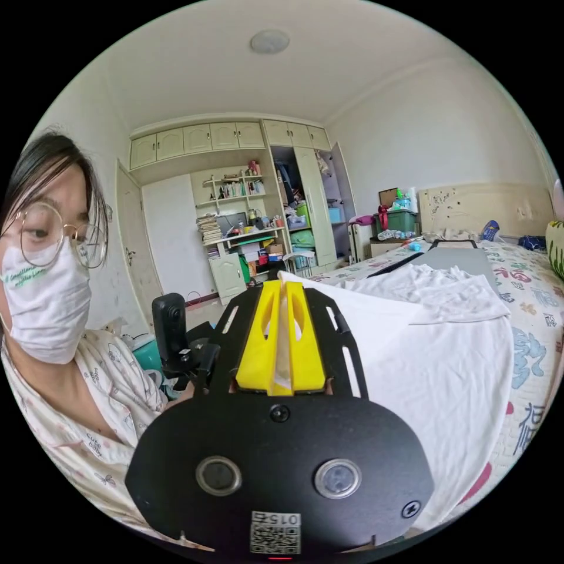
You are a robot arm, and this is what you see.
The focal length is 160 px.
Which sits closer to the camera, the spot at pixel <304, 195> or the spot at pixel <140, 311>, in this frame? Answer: The spot at pixel <140, 311>.
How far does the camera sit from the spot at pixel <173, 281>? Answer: 3.10 meters.
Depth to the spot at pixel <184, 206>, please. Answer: 2.90 meters.
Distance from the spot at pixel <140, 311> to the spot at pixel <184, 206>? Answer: 2.29 meters.
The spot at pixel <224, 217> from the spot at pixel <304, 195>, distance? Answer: 1.71 meters.
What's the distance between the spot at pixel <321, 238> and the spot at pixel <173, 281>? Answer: 3.32 meters.
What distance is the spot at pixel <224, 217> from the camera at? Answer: 3.03 meters.
